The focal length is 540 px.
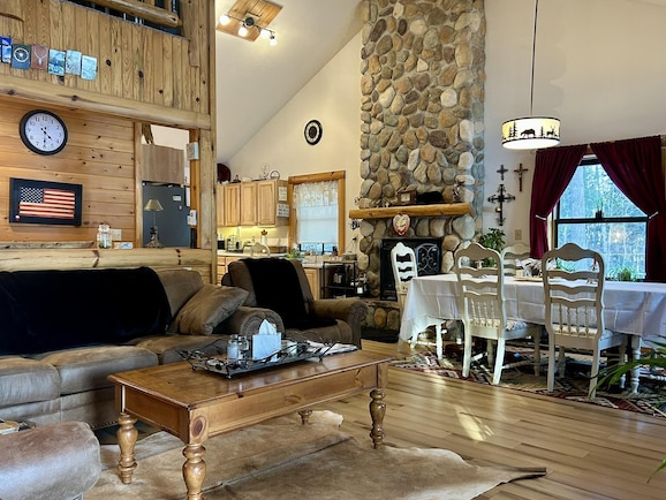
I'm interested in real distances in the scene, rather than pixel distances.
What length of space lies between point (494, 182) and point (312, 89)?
11.1ft

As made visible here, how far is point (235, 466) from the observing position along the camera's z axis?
271 centimetres

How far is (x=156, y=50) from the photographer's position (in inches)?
174

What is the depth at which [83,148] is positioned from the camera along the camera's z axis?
5.20 meters

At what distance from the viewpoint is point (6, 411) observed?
2.69m

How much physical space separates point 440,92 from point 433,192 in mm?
1275

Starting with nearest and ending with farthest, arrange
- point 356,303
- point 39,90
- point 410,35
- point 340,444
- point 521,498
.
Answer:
point 521,498 → point 340,444 → point 39,90 → point 356,303 → point 410,35

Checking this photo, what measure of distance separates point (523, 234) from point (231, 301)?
404 centimetres

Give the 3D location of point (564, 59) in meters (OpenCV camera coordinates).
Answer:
(2.61, -2.15, 6.11)

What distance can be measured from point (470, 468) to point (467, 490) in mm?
250

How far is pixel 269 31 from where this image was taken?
7.32 m

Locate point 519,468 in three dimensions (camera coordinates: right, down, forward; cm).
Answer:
(93, 110, 269)

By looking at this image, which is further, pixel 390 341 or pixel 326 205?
pixel 326 205

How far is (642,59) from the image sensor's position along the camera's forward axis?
556cm

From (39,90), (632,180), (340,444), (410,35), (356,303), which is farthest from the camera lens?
(410,35)

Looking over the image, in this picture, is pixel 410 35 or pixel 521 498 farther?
pixel 410 35

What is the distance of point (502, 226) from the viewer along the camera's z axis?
6562 mm

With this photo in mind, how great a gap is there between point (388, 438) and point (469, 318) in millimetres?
1684

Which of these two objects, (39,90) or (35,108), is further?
(35,108)

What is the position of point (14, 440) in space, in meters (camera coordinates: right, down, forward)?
(-0.87, 0.52, 1.46)

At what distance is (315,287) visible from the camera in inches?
298

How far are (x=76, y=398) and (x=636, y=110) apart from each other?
5.74 m

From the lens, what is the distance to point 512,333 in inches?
171
